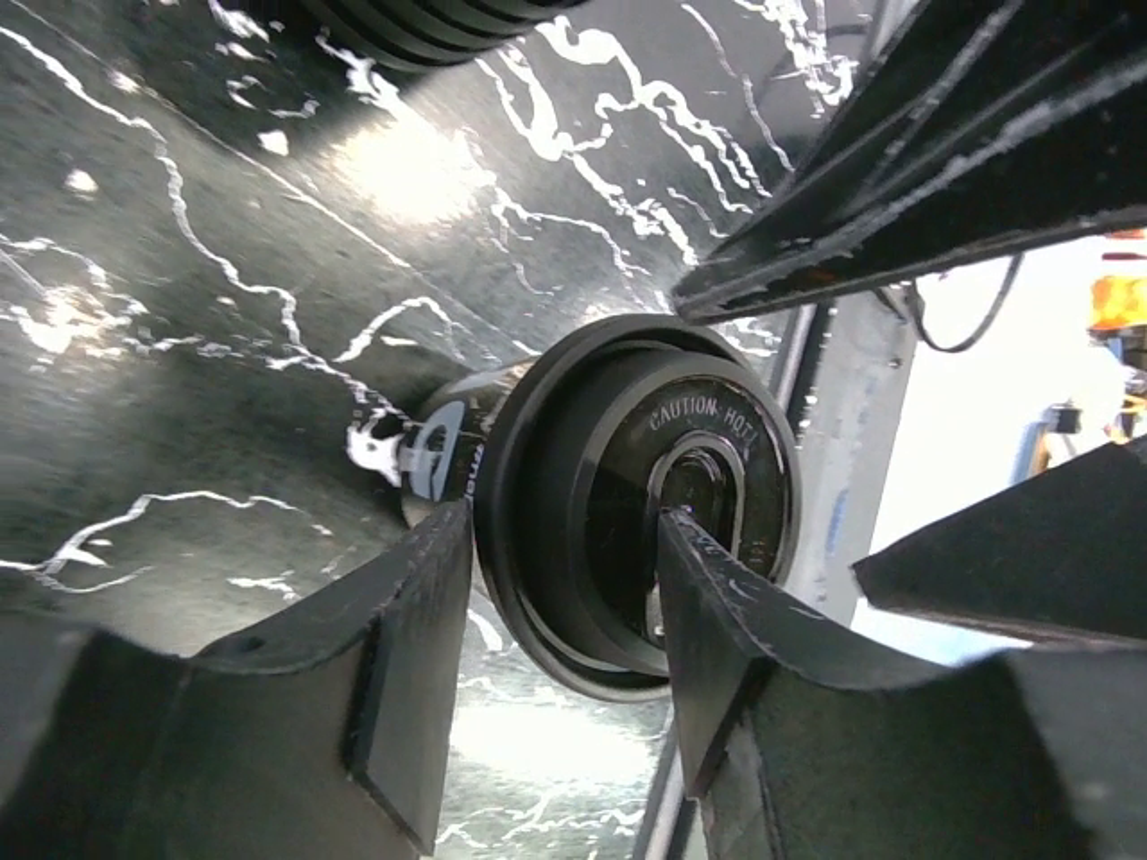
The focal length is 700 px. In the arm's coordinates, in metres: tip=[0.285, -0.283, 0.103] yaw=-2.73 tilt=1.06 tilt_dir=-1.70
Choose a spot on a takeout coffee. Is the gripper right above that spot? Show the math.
Takeout coffee: at (603, 538)
Where the gripper would land: (567, 527)
Gap right in the image ~ -0.002 m
Gap up in the image ~ -0.001 m
Image right, in the arm's axes = (cos(yaw), sin(yaw)) = (cos(-2.73), sin(-2.73)) = (-0.916, -0.400)
Image up, in the arm's axes = (-sin(yaw), cos(yaw)) = (0.400, -0.916)
Move = gap right * image right + gap up * image up = -0.002 * (-0.916, -0.400) + (-0.001) * (0.400, -0.916) = (0.001, 0.002) m
Goal = tip + move = (0.285, -0.283) + (0.001, 0.002) = (0.286, -0.281) m
Length of the move = sqrt(0.001**2 + 0.002**2) = 0.002 m
Lined up (within 0.02 m)? 0.002 < 0.02, so yes
